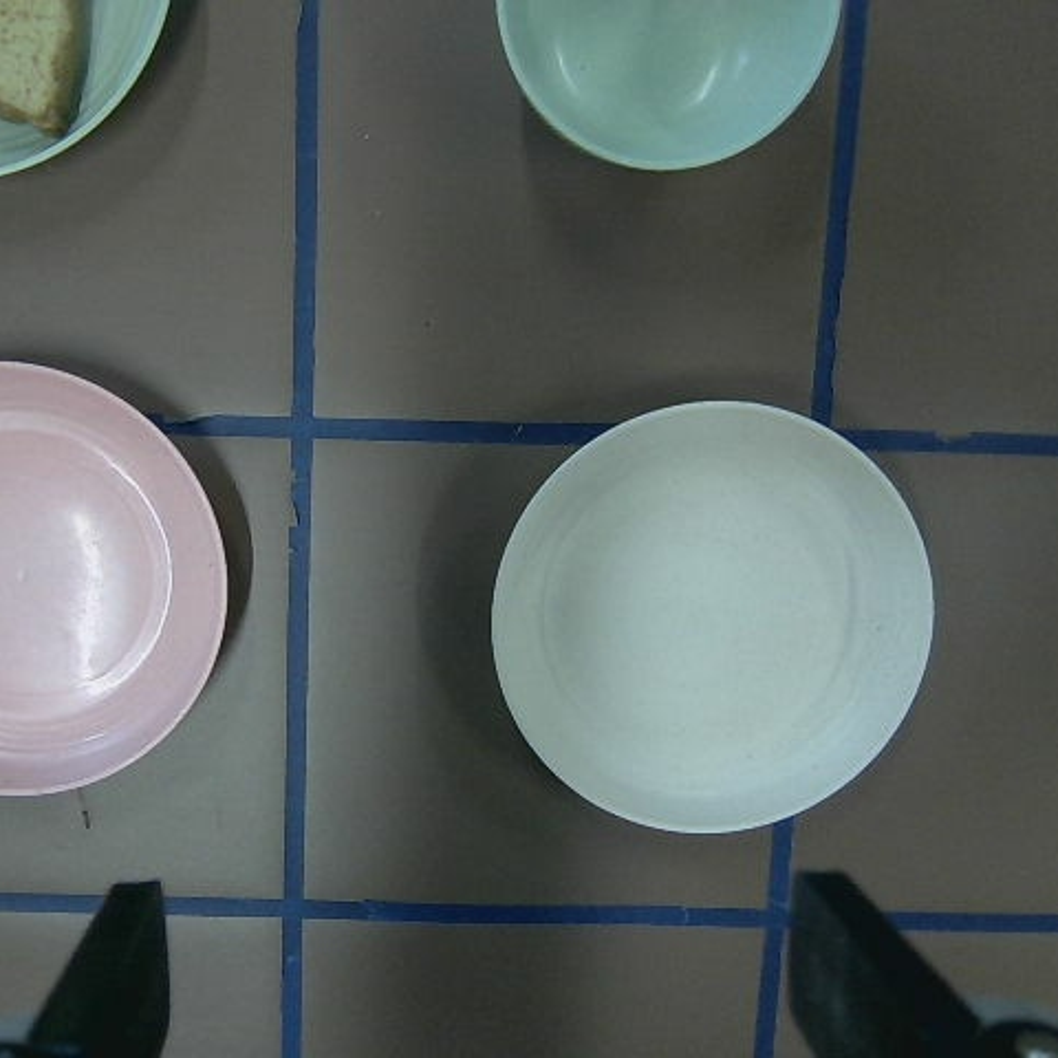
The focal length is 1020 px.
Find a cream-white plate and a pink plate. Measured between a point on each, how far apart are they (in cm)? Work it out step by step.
Cream-white plate: pixel (710, 613), depth ≈ 48.9 cm
Pink plate: pixel (5, 576), depth ≈ 49.3 cm
Difference in the image plane ≈ 34.0 cm
Depth difference = 49.3 - 48.9 = 0.4 cm
Distance = sqrt(difference in the image plane^2 + depth difference^2) = sqrt(34.0^2 + 0.4^2) = 34.0 cm
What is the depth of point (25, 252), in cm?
47.3
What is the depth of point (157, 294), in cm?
47.5
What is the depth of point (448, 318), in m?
0.48
